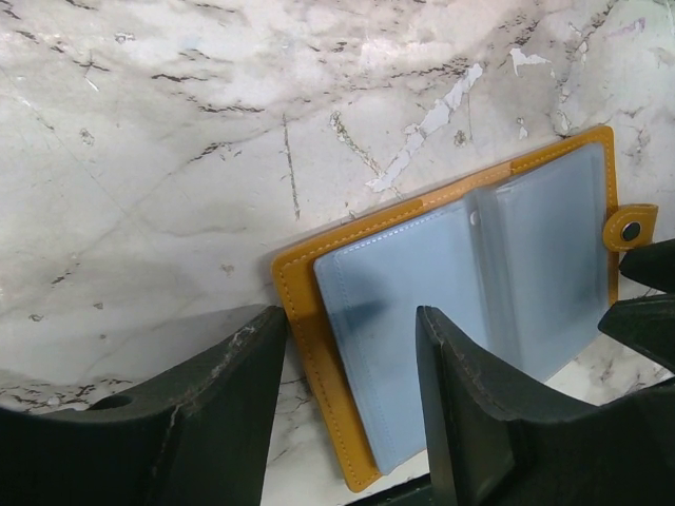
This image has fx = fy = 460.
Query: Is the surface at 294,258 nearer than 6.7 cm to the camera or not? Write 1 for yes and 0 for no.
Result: 0
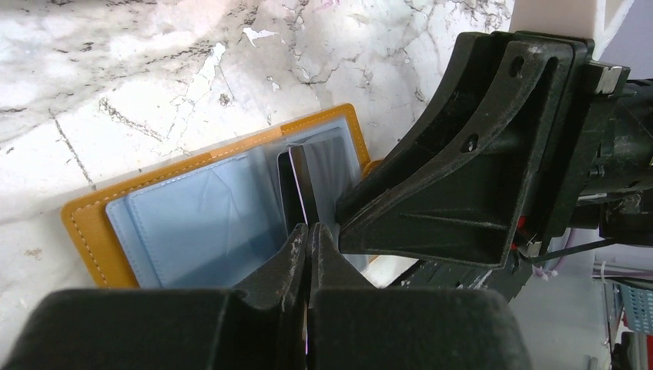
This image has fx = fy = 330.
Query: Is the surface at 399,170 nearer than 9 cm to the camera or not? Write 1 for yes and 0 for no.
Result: 0
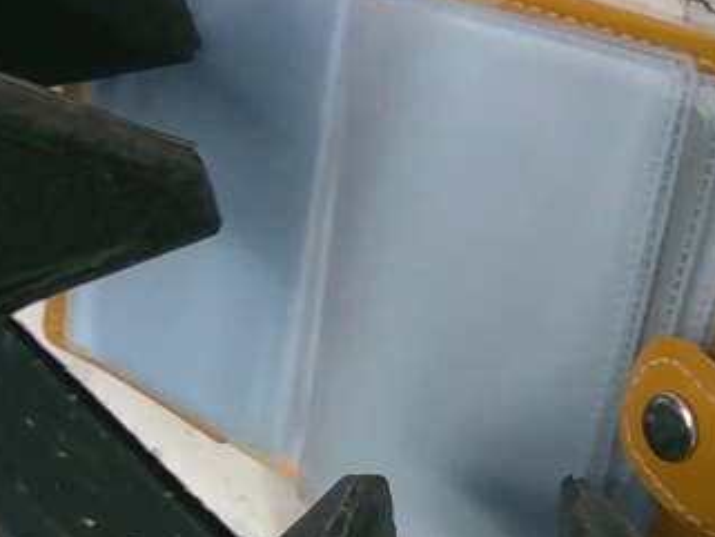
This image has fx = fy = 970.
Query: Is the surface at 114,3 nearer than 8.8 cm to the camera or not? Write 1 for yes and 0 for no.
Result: 0
